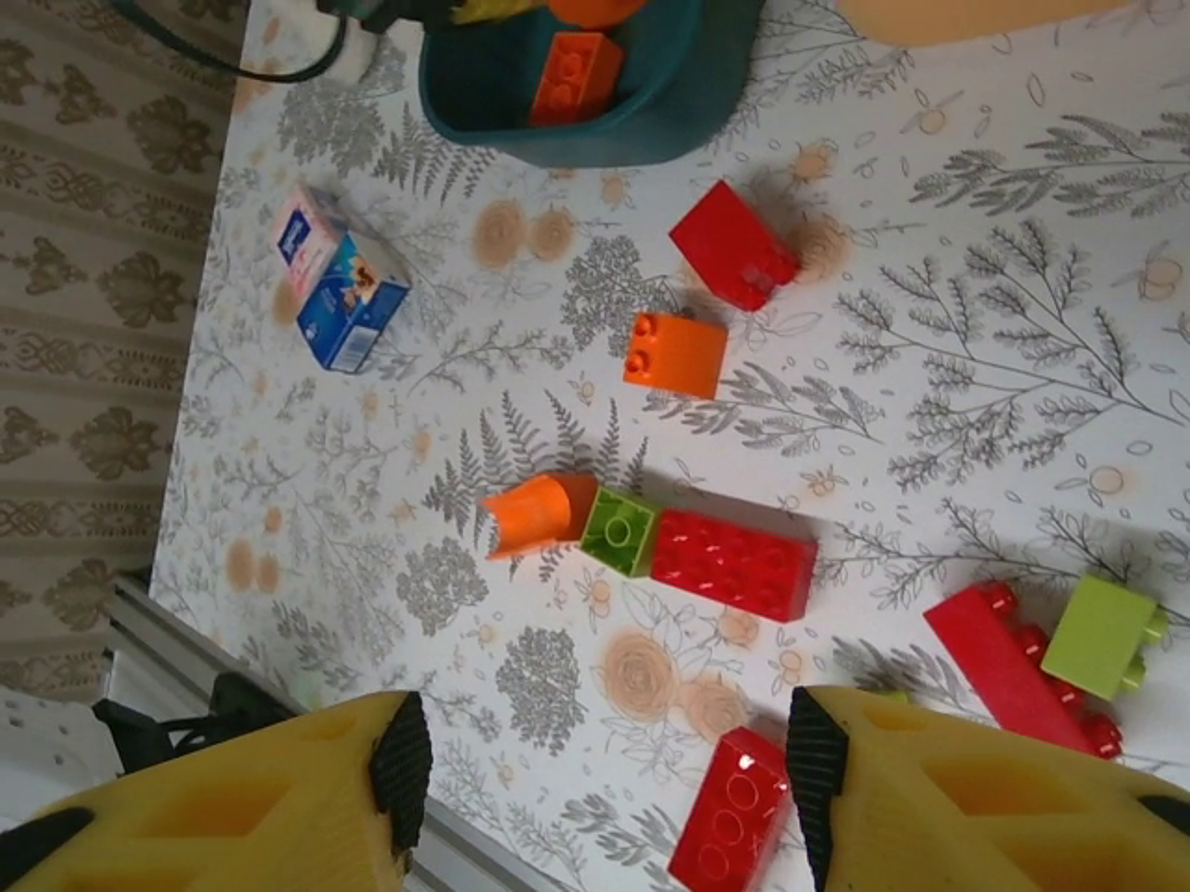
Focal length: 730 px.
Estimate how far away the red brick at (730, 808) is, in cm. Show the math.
True size ~ 3.4 cm
Edge pixels: (698, 795), (783, 829)
Apparent size = sqrt((783 - 698)**2 + (829 - 795)**2) = 92 px
Depth = focal length * true size / apparent size = 730 * 3.4 / 92 = 27.0 cm
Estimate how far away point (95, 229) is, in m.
0.615
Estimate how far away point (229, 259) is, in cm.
59.8
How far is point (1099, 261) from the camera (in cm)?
24.3
